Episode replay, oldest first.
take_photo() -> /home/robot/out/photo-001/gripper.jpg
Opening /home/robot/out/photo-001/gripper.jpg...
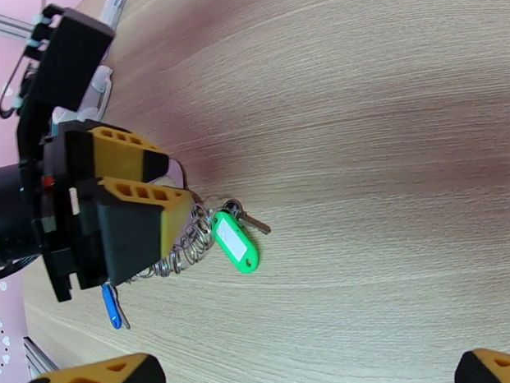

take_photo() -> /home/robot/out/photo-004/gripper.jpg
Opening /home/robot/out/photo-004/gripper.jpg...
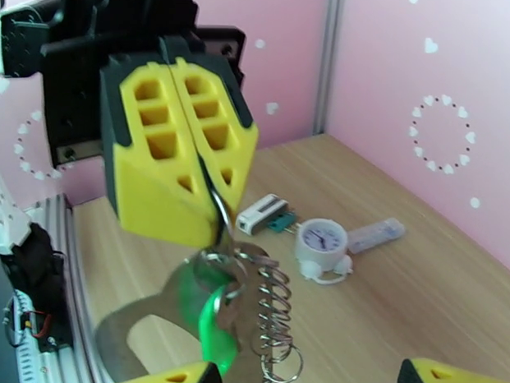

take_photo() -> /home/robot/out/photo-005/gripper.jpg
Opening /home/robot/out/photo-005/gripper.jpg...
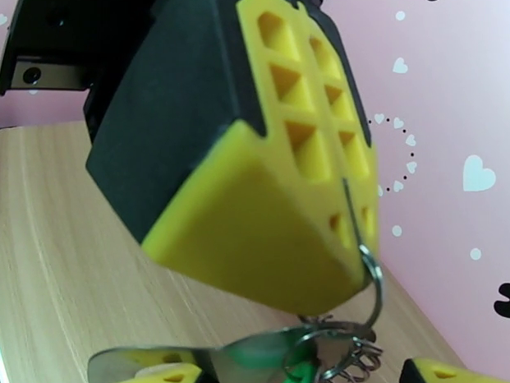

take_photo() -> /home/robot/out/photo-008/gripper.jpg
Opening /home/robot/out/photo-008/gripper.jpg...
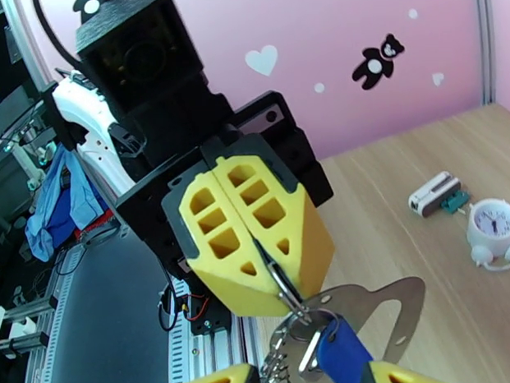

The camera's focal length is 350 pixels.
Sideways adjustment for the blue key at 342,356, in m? right: 0.011
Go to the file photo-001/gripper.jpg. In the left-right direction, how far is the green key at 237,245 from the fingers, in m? left: 0.048
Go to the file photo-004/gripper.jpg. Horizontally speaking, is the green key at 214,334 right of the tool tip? No
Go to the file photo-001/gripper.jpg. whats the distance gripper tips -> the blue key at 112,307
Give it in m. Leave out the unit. 0.293
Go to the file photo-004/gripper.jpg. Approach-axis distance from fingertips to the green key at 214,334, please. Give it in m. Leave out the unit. 0.024
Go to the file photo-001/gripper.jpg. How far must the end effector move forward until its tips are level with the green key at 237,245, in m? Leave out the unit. 0.128
